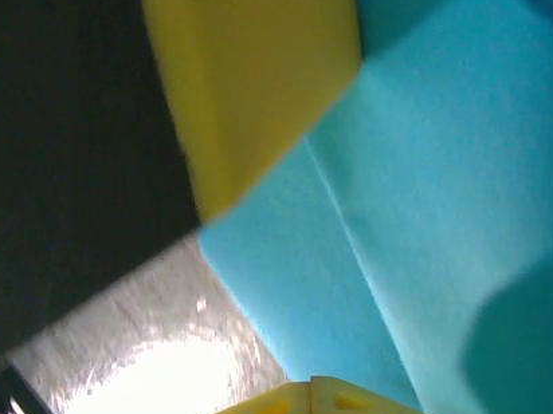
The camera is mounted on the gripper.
The distance between the camera and the spot at column 426, row 314 comes out to 0.09 meters.
Measured from the camera, the spot at column 501, row 160 is 0.07 meters away.
In this image, the depth of the spot at column 283, row 138 is roughly 0.07 meters.
